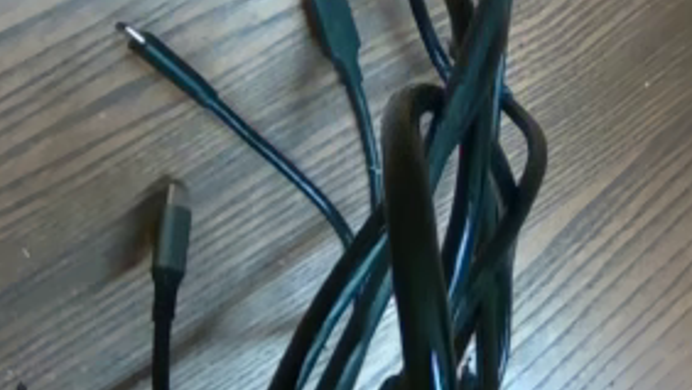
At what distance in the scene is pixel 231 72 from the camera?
0.875 feet

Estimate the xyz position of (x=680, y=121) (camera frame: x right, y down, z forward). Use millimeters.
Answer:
(138, -30, 314)

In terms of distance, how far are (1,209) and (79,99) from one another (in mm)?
41

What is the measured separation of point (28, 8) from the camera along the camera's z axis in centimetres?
24.9

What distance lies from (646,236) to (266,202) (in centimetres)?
15.8

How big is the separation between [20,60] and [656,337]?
0.265 metres

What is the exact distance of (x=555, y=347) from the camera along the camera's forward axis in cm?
32.2

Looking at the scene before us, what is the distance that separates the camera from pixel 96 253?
27.0 cm

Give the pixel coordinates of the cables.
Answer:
(450,185)

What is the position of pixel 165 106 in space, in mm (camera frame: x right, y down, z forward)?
(-57, -29, 264)

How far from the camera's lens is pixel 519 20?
0.942 feet

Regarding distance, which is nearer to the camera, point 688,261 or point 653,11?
point 653,11

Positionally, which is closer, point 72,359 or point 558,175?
point 72,359

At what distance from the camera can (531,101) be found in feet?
0.968

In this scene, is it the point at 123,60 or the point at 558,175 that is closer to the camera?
the point at 123,60

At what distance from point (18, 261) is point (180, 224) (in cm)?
5.0

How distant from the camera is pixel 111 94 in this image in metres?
0.260

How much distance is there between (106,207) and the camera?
26.7 cm
